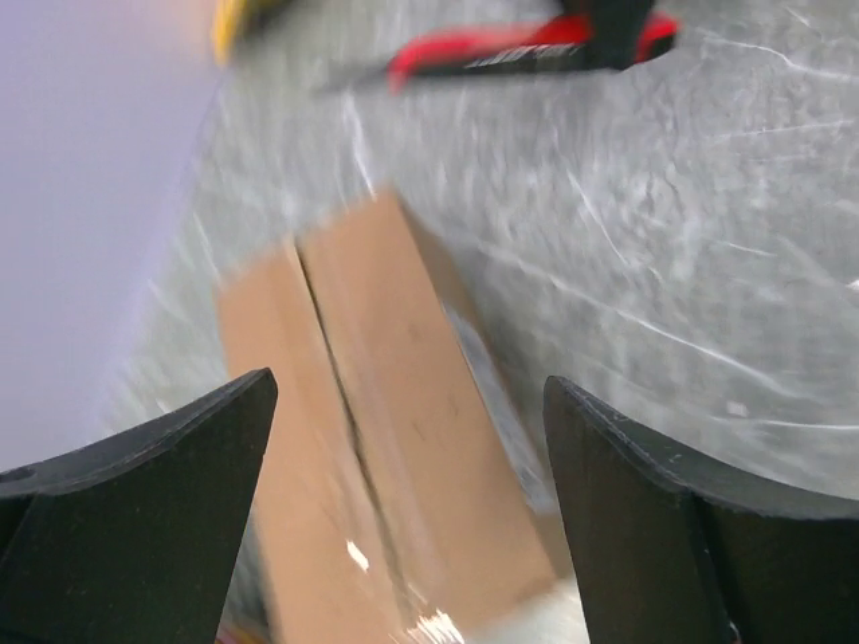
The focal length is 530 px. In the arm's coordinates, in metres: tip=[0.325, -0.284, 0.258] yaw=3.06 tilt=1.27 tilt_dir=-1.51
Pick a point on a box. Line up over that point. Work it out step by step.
Box: at (389, 442)
Where the gripper would land: (563, 466)
Gap right in the picture ~ -0.079 m
Gap up in the picture ~ 0.007 m
Picture right, in the arm's axes = (cos(yaw), sin(yaw)) = (cos(3.06), sin(3.06)) = (-0.997, 0.082)
Picture up, in the arm's axes = (-sin(yaw), cos(yaw)) = (-0.082, -0.997)
Move = gap right * picture right + gap up * picture up = -0.079 * (-0.997, 0.082) + 0.007 * (-0.082, -0.997) = (0.078, -0.013) m
New position = tip + move = (0.325, -0.284) + (0.078, -0.013) = (0.403, -0.297) m
Length of the move = sqrt(0.078**2 + (-0.013)**2) = 0.079 m
Lined up before moving (within 0.02 m)? 0.079 >= 0.02, so no
